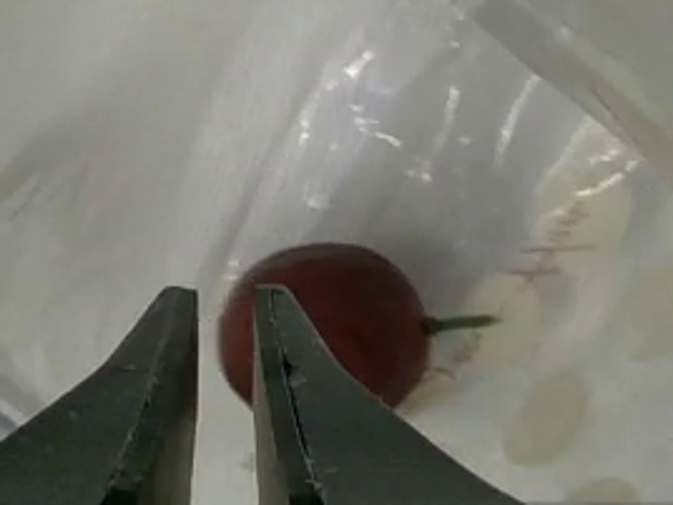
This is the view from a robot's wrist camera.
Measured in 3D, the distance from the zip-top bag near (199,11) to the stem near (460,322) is 15 cm.
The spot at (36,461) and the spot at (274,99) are 28 cm apart.
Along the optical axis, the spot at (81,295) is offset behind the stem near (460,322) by 7 cm.
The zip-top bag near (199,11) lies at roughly 36 cm from the camera.
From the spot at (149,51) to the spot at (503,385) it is 18 cm.
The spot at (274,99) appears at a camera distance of 35 cm.
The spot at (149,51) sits 37 cm from the camera.
